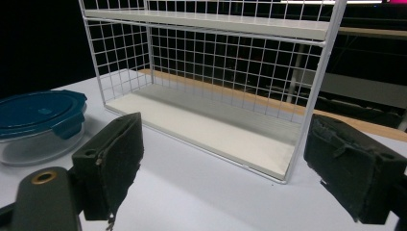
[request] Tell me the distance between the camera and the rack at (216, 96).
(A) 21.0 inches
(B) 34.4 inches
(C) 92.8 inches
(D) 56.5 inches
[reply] (A)
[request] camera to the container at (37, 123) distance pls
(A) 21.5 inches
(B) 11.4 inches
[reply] (B)
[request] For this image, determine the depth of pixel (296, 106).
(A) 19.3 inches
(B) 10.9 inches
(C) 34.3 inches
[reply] (A)
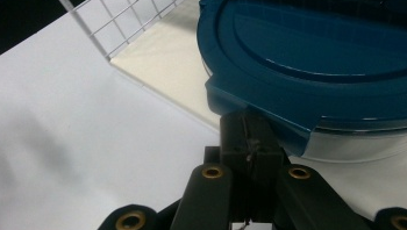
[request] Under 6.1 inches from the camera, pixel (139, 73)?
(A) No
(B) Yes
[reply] (A)
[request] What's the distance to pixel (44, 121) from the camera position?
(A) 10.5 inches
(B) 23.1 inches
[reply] (A)
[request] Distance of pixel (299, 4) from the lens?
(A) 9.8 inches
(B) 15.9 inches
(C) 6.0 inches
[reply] (C)
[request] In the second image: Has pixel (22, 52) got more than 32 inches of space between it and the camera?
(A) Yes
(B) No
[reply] (B)
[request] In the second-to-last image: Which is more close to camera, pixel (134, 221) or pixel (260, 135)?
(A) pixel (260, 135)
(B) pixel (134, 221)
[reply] (B)
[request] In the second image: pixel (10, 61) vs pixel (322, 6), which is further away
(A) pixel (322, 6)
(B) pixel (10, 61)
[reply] (B)
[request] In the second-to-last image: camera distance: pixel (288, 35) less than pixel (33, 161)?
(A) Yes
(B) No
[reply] (A)
